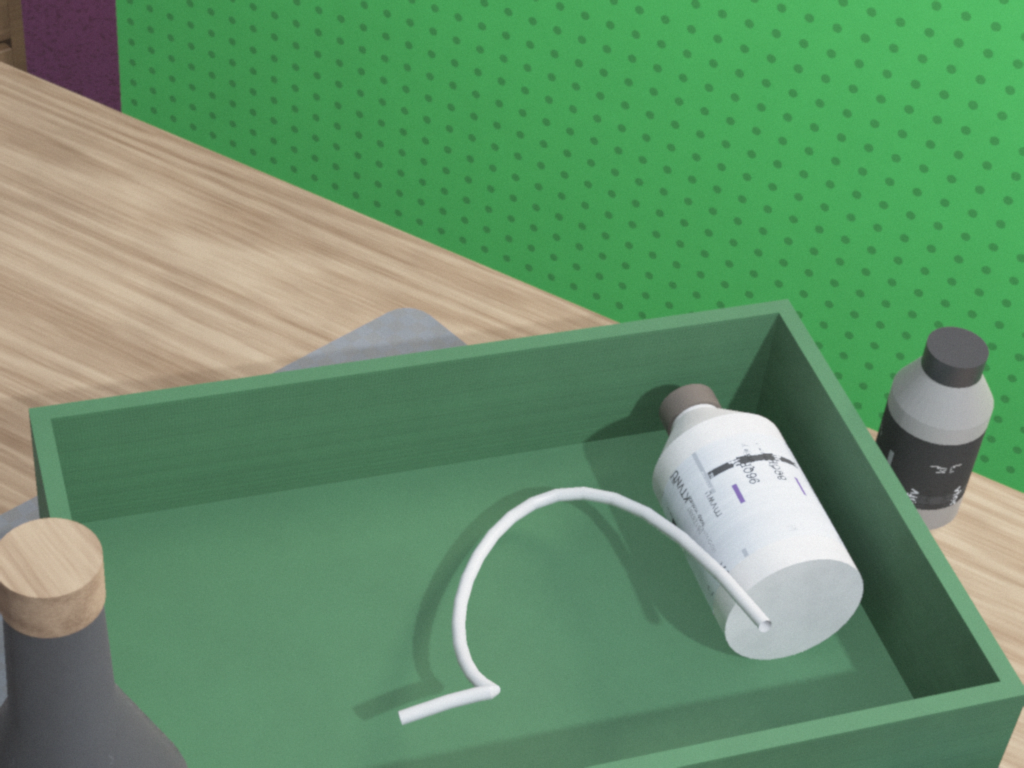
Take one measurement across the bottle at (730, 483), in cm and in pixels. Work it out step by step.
Actual size ≈ 14.6 cm
Opposite edges: (683, 387), (812, 646)
Apparent size = √((812 − 683)² + (646 − 387)²) = 289 px
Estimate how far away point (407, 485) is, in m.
1.02
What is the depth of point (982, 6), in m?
1.18
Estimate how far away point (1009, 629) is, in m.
0.99
